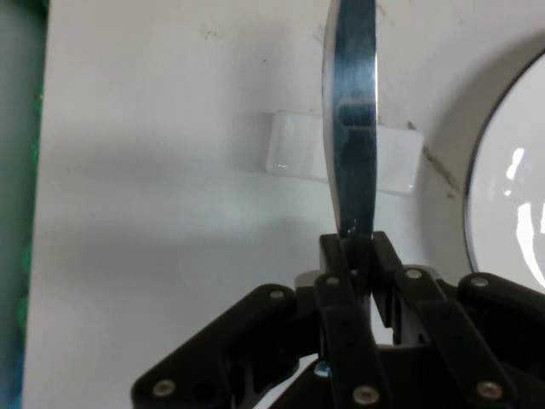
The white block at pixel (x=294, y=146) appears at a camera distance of 25.5 centimetres.
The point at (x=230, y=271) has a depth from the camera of 27.4 centimetres.
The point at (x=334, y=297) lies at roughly 13.8 centimetres from the camera.
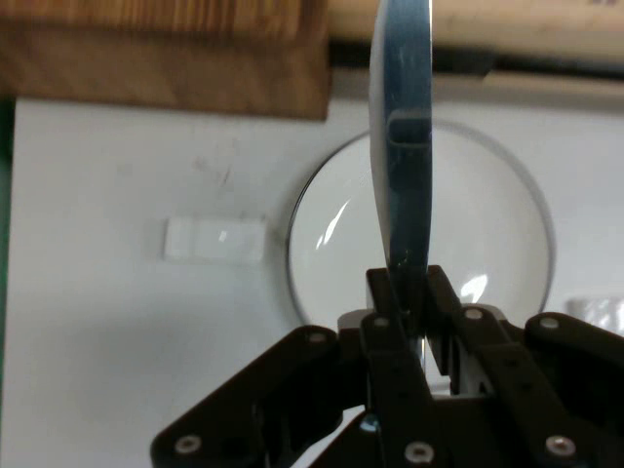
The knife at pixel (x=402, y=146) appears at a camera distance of 16.9 centimetres.
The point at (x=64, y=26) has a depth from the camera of 33.3 centimetres.
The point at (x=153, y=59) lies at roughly 35.9 centimetres from the camera.
